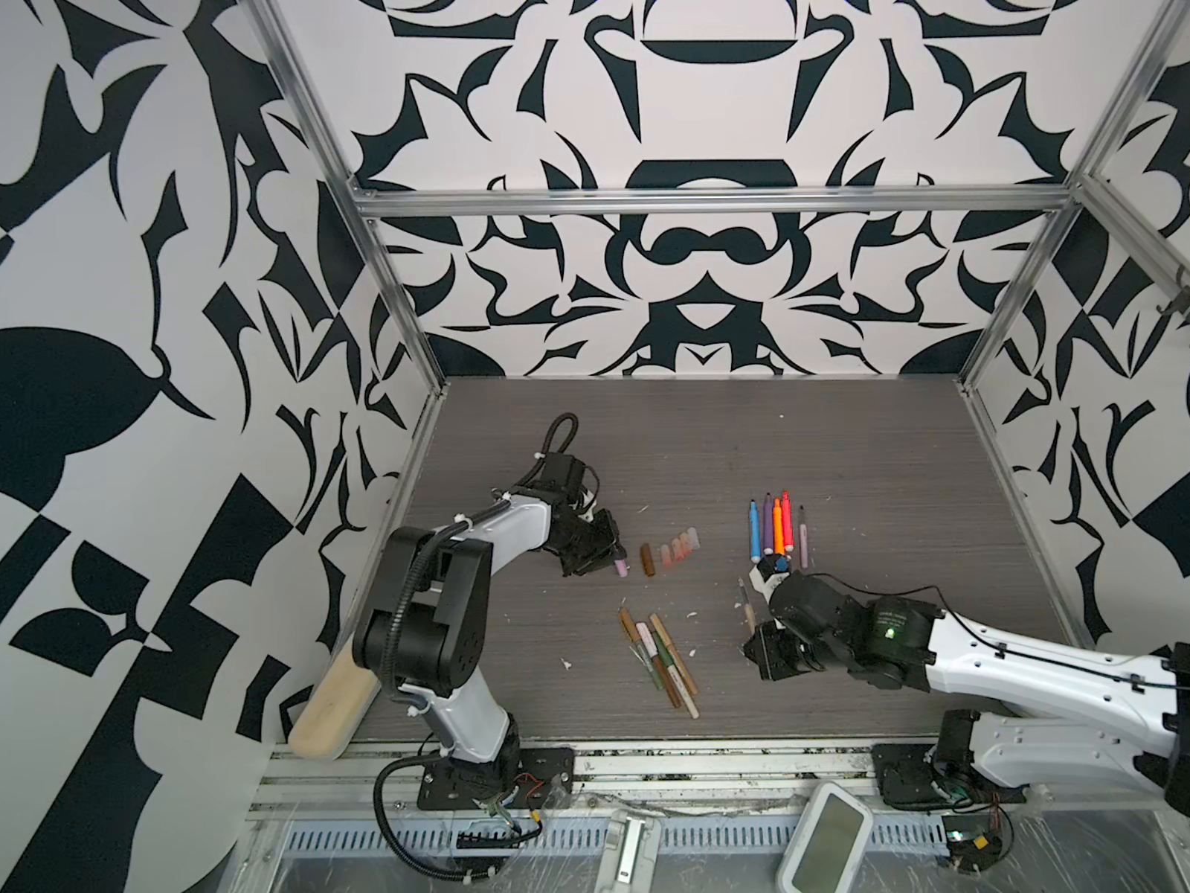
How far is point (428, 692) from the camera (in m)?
0.496
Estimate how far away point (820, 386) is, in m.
1.244
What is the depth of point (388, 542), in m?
0.504
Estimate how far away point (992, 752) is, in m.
0.613
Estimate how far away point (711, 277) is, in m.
1.094
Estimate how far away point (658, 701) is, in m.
0.817
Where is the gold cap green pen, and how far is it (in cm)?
(628, 623), 88.4 cm
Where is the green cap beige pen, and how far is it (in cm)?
(677, 677), 83.0 cm
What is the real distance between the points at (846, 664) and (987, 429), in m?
0.838
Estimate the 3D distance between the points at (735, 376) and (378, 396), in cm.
73.1
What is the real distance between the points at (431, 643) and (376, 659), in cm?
4.9
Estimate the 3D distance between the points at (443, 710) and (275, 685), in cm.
42.4
